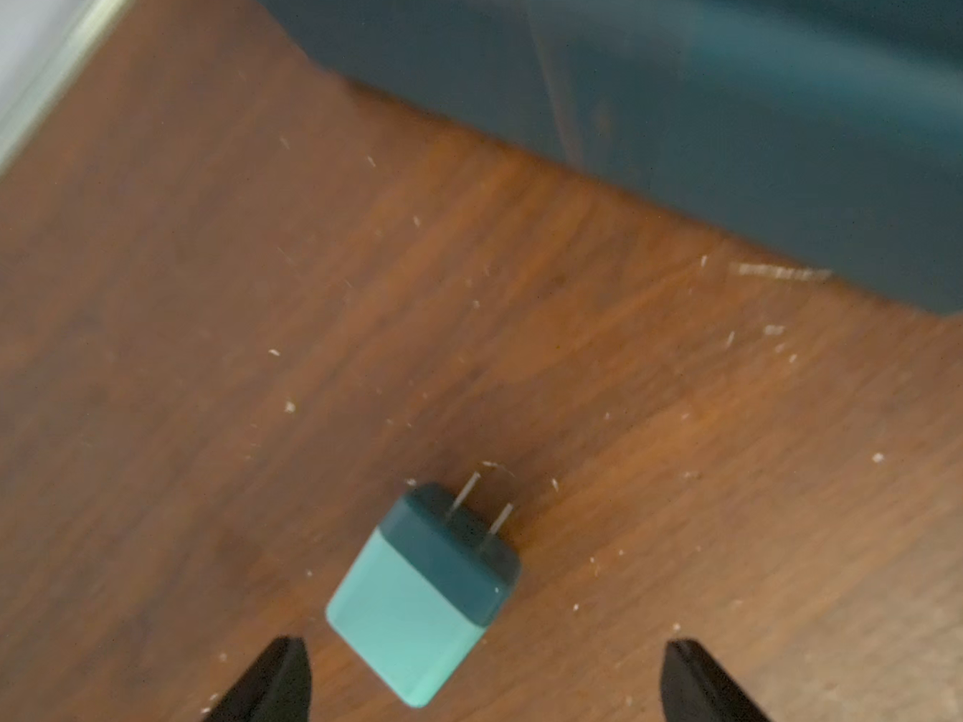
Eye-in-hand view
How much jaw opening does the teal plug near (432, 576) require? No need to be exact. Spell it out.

Four centimetres

